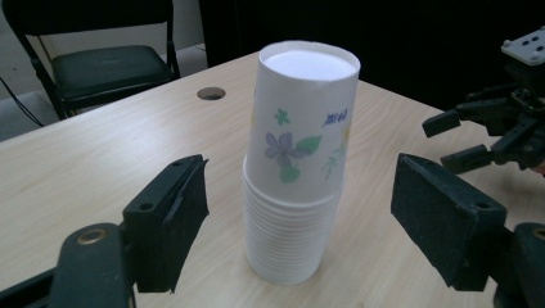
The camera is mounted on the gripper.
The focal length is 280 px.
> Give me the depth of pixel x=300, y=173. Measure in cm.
16.1
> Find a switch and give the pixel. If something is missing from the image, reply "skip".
skip
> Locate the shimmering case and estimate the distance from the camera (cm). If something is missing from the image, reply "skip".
skip
